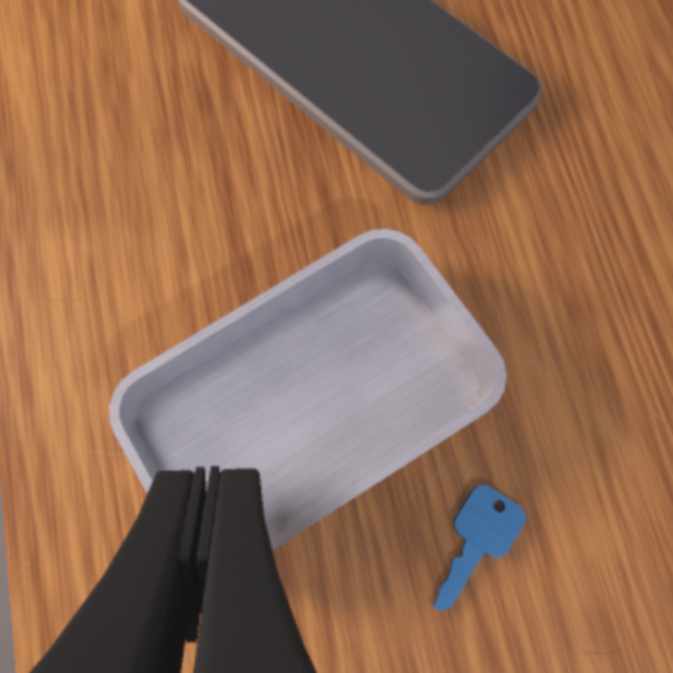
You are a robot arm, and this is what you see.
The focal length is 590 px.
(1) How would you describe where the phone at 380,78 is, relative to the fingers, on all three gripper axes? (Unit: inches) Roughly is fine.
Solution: It's 2 in to the right, 3 in up and 7 in forward.
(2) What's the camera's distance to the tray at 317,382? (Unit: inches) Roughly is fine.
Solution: Close to 8 in.
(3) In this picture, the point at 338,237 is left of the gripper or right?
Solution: For the point at 338,237, it's right.
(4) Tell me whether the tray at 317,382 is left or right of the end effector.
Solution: The tray at 317,382? right.
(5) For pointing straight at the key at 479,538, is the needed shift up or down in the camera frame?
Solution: Needs to go down.
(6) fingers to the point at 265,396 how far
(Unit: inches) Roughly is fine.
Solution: My estimate: 4 in.
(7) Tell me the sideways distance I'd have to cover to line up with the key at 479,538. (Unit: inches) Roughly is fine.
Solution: Looks like 3 in to the right.
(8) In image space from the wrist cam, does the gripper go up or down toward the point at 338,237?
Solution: Go up.
